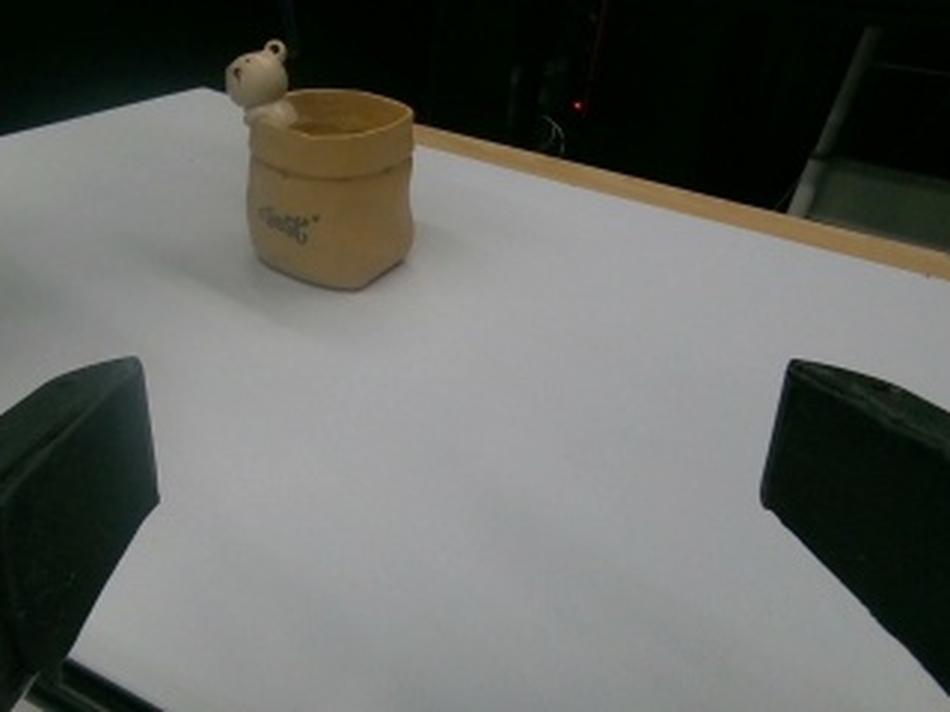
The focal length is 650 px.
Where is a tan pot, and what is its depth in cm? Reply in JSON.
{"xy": [333, 164], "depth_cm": 27.8}
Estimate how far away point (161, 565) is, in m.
0.19
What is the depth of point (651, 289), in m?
0.32
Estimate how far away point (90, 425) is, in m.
0.07
